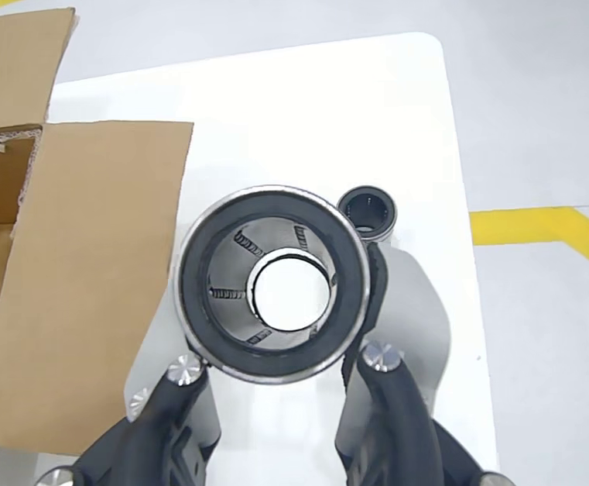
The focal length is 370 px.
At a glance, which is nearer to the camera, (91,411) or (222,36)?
(91,411)

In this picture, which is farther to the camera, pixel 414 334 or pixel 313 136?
pixel 313 136

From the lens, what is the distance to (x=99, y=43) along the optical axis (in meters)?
1.662

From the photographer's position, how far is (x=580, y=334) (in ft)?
2.758

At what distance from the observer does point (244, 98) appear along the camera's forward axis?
18.99 inches

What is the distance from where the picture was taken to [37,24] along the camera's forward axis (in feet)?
1.058

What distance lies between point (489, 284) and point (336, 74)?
71.1cm

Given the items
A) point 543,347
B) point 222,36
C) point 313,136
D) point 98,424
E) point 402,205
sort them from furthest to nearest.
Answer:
point 222,36 > point 543,347 > point 313,136 > point 402,205 > point 98,424

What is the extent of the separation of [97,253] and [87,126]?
0.107m

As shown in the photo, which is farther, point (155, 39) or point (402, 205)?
point (155, 39)

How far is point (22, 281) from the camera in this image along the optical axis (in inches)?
9.29

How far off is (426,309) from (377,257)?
20 mm

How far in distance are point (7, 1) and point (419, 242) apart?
2656 millimetres

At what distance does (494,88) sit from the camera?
1181 millimetres

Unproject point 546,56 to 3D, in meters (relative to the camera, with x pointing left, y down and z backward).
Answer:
(-0.811, -0.606, -1.200)

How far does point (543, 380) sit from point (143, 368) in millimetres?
992

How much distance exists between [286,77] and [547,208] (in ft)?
2.822

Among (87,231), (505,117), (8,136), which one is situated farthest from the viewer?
(505,117)

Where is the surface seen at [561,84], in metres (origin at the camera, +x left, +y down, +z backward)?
(-0.823, -0.494, -1.145)

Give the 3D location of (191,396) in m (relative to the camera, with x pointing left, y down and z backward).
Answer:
(0.025, 0.036, -0.083)

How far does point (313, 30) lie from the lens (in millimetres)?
1426

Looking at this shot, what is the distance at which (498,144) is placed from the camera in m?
1.094

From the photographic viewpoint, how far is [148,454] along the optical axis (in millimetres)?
66
